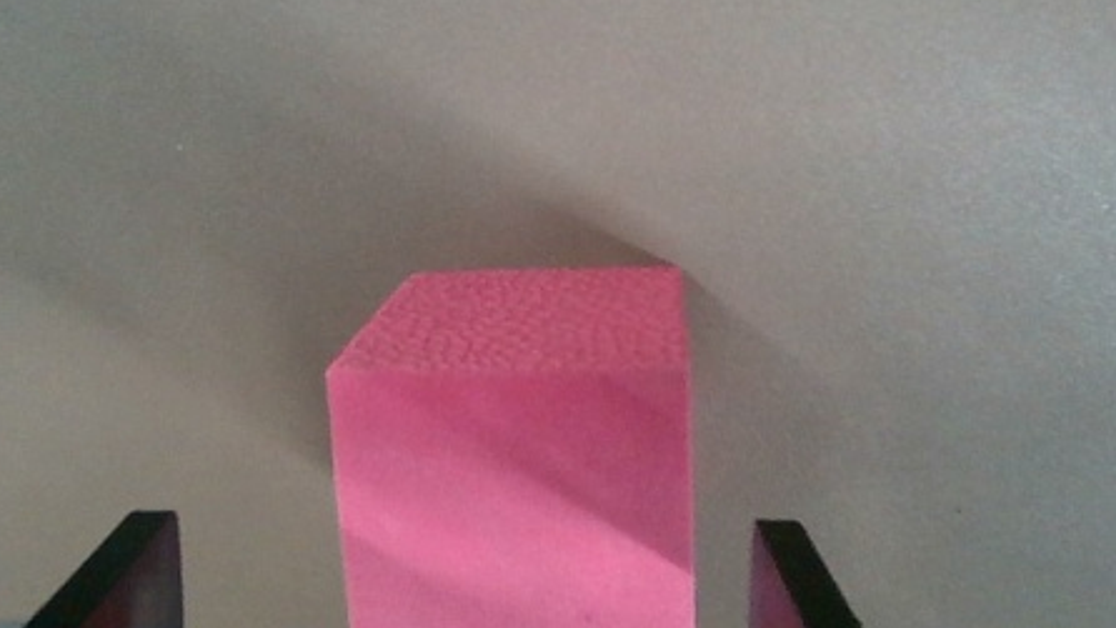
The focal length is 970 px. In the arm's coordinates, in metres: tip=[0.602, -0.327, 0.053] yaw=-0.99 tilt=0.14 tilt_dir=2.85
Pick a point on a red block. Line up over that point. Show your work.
Red block: at (516, 491)
Spot straight below the gripper: (467, 567)
Offset right in the picture ~ 0.009 m
Offset up in the picture ~ 0.016 m
Picture right, in the arm's axes = (cos(yaw), sin(yaw)) = (cos(-0.99), sin(-0.99)) = (0.549, -0.836)
Picture up, in the arm's axes = (-sin(yaw), cos(yaw)) = (0.836, 0.549)
Move = offset right * picture right + offset up * picture up = 0.009 * (0.549, -0.836) + 0.016 * (0.836, 0.549) = (0.018, 0.001) m
Goal = tip + move = (0.602, -0.327) + (0.018, 0.001) = (0.620, -0.326) m
Distance to move = sqrt(0.018**2 + 0.001**2) = 0.018 m
Lined up to begin with (within 0.02 m)? 0.018 < 0.02, so yes
